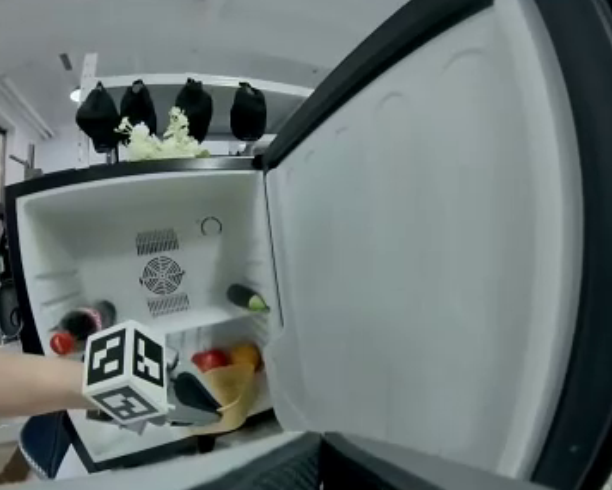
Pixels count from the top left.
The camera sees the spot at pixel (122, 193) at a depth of 0.387 meters.
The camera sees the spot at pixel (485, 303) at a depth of 0.115 meters.
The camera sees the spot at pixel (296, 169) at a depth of 0.315 meters.
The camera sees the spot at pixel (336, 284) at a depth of 0.258 meters.
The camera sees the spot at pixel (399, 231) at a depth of 0.174 meters.
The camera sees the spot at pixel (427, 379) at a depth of 0.151 meters.
